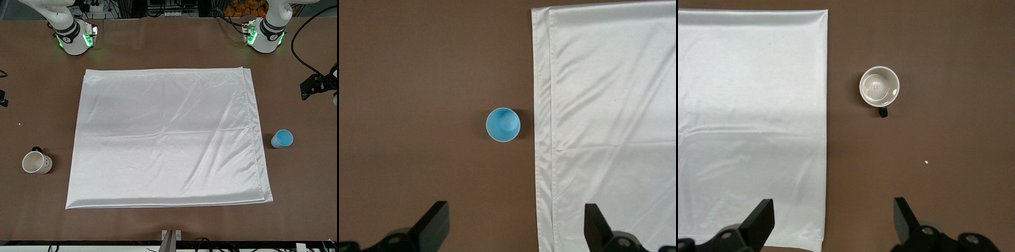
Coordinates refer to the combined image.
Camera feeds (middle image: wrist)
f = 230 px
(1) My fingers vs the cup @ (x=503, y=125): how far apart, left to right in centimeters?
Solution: left by 6.3 centimeters
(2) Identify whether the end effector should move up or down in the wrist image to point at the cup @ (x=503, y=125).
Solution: up
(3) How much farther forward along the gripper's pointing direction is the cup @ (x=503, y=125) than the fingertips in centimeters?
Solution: 43.2 centimeters
